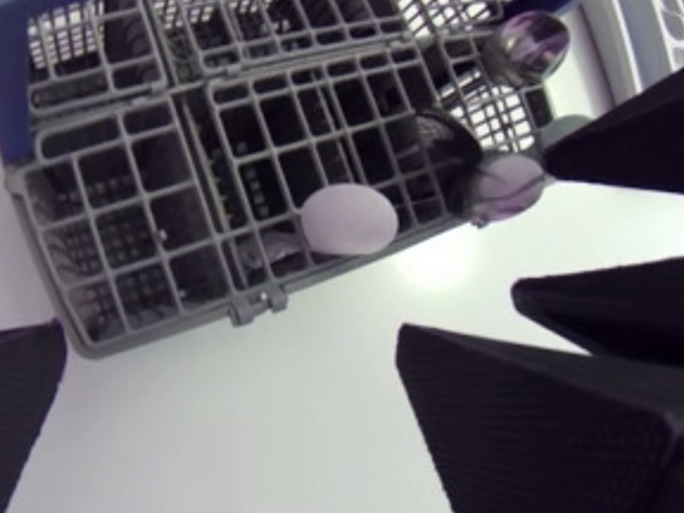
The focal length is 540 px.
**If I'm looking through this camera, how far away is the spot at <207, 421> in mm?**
274 millimeters

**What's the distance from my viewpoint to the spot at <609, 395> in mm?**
55 millimeters

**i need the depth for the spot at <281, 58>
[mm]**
175 millimeters

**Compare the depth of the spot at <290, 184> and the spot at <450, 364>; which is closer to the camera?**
The spot at <450, 364>

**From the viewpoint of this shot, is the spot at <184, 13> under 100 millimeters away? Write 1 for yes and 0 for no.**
0

